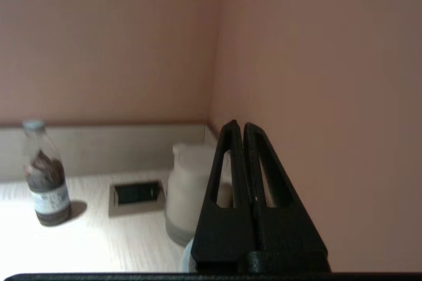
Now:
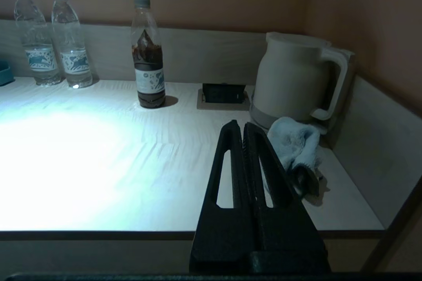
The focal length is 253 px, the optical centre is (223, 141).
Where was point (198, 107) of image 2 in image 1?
[109, 214]
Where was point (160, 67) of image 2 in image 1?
[61, 182]
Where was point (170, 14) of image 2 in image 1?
[70, 113]
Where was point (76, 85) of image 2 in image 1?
out of view
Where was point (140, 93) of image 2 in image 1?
[38, 214]
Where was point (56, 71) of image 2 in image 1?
out of view
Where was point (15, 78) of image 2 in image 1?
out of view
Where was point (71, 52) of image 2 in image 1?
out of view
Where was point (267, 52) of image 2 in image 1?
[174, 171]
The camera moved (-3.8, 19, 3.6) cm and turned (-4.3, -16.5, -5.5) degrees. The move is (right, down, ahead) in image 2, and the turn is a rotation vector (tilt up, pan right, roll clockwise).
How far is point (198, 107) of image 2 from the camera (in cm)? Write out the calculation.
Match in image 1: (109, 214)
Lens distortion: small
Corrected for the turn = (109, 214) rotated by (4.3, 16.5, 5.5) degrees = (185, 182)
Parallax in y = 182 - 107 = 75 px
Pixels from centre = 182 - 141 = 41 px
Depth = (focal length × move down - pixels from centre × move ahead) / parallax = (253 × 19 - 41 × 3.6) / 75 = (4807 - 147.6) / 75 = 4659.4 / 75 = 62.1 cm
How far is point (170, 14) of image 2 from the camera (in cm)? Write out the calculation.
Match in image 1: (70, 113)
Lens distortion: small
Corrected for the turn = (70, 113) rotated by (4.3, 16.5, 5.5) degrees = (159, 88)
Parallax in y = 88 - 14 = 74 px
Pixels from centre = 88 - 141 = -53 px
Depth = (focal length × move down - pixels from centre × move ahead) / parallax = (253 × 19 - (-53) × 3.6) / 74 = (4807 - (-190.8)) / 74 = 4997.8 / 74 = 67.5 cm
